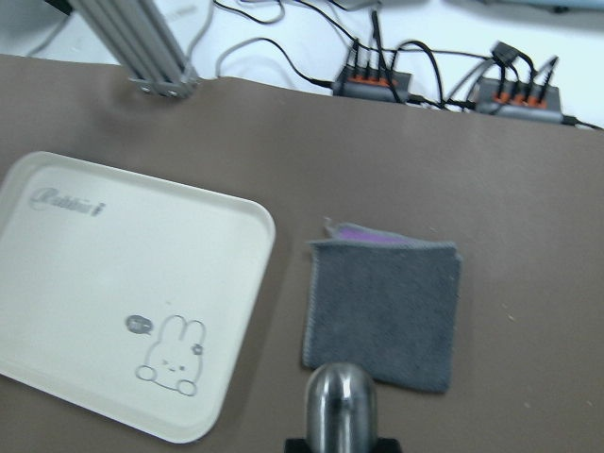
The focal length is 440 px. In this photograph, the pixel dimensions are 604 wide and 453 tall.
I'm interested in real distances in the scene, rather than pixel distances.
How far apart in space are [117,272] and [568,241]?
41.8 cm

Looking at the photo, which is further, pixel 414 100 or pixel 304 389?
pixel 414 100

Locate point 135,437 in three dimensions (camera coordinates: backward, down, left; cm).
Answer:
(-37.7, 18.4, 14.5)

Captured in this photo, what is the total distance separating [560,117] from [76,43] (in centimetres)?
69.0

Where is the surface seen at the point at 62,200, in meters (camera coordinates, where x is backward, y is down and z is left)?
(-0.465, -0.026, 0.256)

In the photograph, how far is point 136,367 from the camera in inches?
15.61

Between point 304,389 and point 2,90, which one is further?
point 2,90

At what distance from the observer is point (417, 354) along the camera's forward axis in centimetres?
35.9

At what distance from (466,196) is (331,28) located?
344mm

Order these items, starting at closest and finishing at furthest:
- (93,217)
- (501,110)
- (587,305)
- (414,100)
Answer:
(587,305)
(93,217)
(501,110)
(414,100)

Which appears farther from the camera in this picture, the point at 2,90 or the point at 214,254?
the point at 2,90

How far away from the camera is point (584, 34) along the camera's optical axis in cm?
55.2

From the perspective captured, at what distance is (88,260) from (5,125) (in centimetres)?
21.6

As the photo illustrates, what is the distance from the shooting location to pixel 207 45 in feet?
2.087

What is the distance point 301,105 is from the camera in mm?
461

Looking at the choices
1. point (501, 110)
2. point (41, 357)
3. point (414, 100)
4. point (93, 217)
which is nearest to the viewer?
point (41, 357)

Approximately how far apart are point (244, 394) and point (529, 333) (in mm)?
244

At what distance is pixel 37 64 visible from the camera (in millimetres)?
535

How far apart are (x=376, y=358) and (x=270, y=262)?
0.419 feet

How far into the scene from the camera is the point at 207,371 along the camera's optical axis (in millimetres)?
387

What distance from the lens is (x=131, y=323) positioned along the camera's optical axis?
1.348ft

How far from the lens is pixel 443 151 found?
42.2 cm

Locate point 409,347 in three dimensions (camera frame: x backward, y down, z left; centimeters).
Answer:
(-36.2, 10.2, -8.8)
